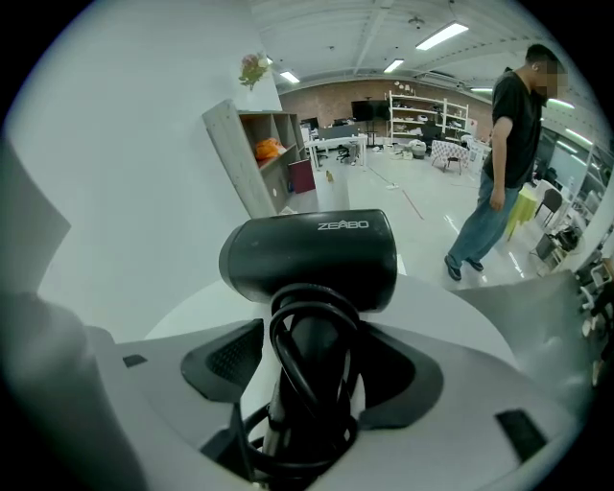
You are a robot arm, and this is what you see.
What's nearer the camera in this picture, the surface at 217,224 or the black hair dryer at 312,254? black hair dryer at 312,254
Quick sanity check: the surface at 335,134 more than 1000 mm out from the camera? yes
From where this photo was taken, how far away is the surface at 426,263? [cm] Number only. 116.8
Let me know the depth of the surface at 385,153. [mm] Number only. 3471
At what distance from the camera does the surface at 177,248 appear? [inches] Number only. 12.9
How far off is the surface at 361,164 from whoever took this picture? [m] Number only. 3.086
